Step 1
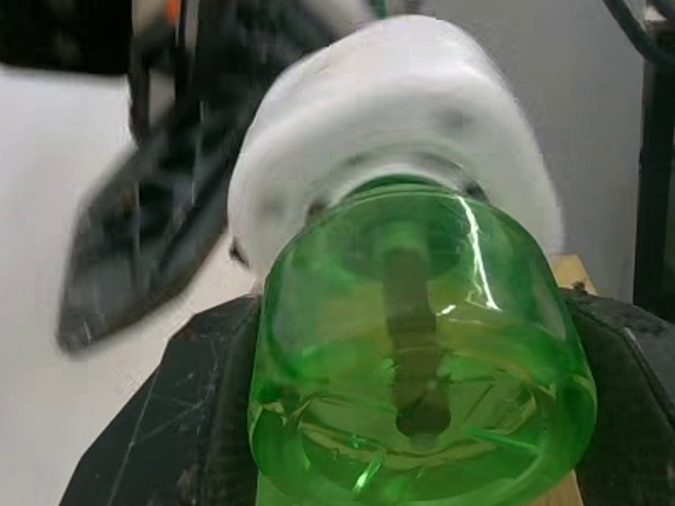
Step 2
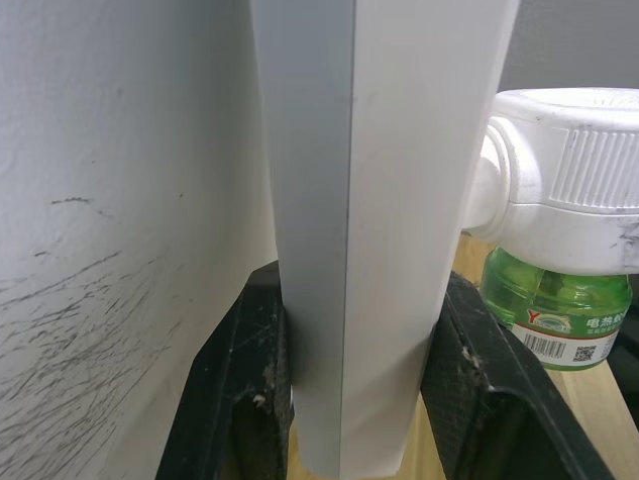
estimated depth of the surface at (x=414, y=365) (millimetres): 75
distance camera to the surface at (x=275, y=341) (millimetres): 63
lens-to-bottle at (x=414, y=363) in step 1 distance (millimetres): 72
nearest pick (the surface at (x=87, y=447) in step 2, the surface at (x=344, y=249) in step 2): surface at (x=344, y=249) in step 2
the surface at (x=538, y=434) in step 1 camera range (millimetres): 75
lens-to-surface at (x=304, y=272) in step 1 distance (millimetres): 85
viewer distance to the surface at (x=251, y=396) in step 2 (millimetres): 57
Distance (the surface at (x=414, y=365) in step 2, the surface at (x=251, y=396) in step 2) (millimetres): 33
